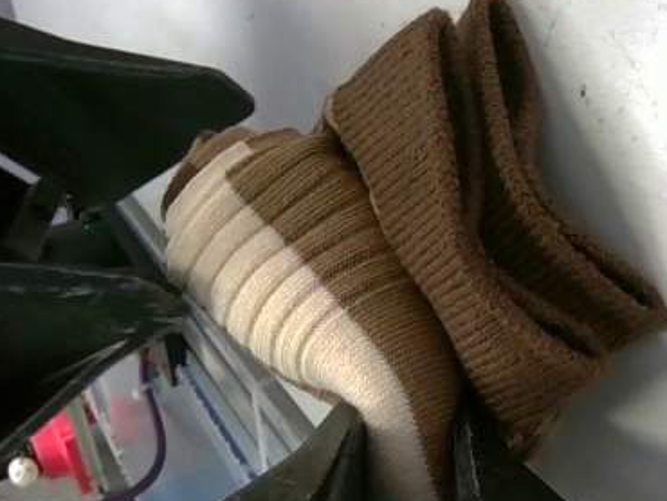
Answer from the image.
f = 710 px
how far between the rolled socks at x=446, y=177 and the spot at pixel x=94, y=193
In m, please. Format: JSON
Answer:
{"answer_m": 0.132}
I'd like to know which is nearer the camera: the rolled socks at x=446, y=177 or the spot at pixel x=94, y=193. Format: JSON
Answer:
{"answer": "rolled socks at x=446, y=177"}
Work out how far the spot at pixel x=267, y=217 is from the spot at pixel x=294, y=415. In m, please. Format: JSON
Answer:
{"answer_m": 0.157}
I'd like the distance from the camera to the spot at pixel x=267, y=217. In m, please. Format: JSON
Answer:
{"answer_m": 0.137}
Estimate how far the spot at pixel x=9, y=175 lies from the spot at pixel x=593, y=260 in the physical scene. In m, please. Format: JSON
Answer:
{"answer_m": 0.181}
Estimate how far from the lens the spot at pixel x=301, y=67 is. In m, please. Format: JSON
Answer:
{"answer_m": 0.188}
From the camera's point of view, is the spot at pixel x=575, y=240 more than 0.2 m away? Format: JSON
Answer:
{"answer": false}
